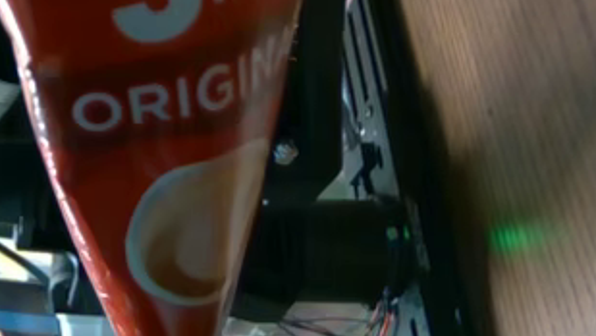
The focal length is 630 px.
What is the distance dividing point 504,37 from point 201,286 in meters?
0.304

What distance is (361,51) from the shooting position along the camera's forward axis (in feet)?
1.501

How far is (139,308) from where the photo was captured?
0.067 metres

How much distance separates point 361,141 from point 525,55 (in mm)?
134

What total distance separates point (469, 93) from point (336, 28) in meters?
0.235

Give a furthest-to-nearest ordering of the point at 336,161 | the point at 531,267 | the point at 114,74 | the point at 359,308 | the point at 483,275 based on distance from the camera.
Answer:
the point at 359,308 → the point at 483,275 → the point at 531,267 → the point at 336,161 → the point at 114,74

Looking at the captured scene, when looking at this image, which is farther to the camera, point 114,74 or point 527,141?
point 527,141

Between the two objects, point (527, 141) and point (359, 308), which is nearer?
point (527, 141)

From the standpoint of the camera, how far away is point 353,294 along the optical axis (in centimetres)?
36.3

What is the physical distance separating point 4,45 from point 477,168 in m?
0.254

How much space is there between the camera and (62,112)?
2.31 inches

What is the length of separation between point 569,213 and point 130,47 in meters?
0.265

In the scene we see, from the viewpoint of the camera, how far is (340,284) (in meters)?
0.358

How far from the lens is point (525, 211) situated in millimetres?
315

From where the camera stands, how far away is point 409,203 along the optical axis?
0.380m

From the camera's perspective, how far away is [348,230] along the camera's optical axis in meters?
0.364

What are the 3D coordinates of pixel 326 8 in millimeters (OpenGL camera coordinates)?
(5, 34, -140)

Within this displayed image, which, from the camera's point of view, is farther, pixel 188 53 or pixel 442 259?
pixel 442 259

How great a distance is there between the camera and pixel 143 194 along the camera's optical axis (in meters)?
0.063

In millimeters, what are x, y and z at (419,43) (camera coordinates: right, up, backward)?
(74, 79, -424)

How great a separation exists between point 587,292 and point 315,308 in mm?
148

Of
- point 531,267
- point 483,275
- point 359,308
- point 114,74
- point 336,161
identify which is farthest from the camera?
point 359,308

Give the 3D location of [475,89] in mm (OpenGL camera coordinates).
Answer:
(92, 41, -362)
